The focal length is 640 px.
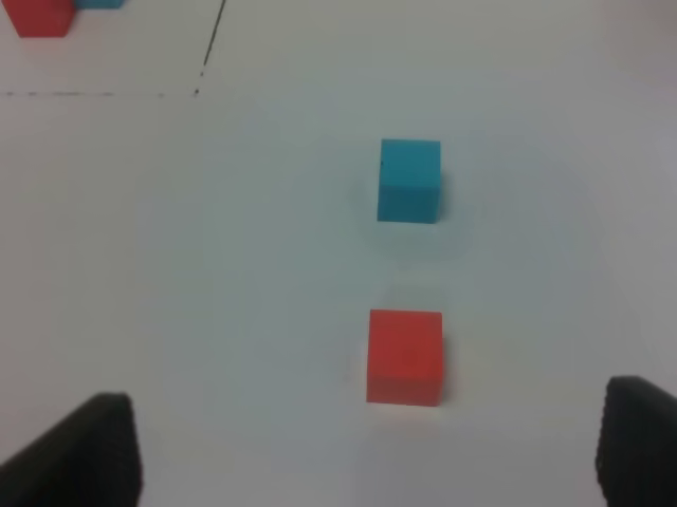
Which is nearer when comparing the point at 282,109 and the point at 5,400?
the point at 5,400

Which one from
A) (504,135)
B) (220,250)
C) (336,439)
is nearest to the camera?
(336,439)

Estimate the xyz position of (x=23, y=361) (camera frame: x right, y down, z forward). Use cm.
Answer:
(-18.5, 6.3, 38.0)

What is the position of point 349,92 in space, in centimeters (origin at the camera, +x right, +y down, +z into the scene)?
(0.7, -13.0, 51.8)

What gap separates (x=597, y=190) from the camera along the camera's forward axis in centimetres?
45.6

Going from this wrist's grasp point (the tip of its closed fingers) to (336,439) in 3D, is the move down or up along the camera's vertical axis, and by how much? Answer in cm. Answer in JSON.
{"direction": "down", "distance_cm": 7.1}

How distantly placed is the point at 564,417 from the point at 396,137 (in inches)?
9.25

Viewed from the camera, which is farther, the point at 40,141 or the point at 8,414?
the point at 40,141

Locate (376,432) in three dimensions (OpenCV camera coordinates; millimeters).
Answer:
(19, 98, 355)

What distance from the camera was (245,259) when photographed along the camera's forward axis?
1.385 feet

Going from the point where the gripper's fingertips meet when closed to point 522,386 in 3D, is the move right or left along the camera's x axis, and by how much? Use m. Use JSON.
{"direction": "right", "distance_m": 0.101}

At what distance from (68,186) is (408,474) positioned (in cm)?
30.6

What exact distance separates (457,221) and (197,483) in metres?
0.233

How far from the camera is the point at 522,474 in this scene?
1.121 feet

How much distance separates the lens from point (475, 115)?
50.2 cm

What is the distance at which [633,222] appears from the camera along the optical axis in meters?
0.440

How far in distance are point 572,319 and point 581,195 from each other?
103mm

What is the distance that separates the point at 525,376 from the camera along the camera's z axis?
374 mm

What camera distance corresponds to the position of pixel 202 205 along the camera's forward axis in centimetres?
44.9

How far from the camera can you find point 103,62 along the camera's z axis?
539mm

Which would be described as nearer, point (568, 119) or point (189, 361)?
point (189, 361)

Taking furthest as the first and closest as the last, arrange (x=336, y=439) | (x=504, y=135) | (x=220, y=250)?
(x=504, y=135), (x=220, y=250), (x=336, y=439)

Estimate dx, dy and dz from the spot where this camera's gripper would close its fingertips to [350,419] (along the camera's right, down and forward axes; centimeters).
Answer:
(0.3, 6.2, 23.9)

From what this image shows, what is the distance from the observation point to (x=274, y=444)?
351 millimetres

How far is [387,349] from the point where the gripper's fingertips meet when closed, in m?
0.230

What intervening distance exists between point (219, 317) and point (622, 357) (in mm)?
241

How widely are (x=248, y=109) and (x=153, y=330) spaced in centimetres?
20.1
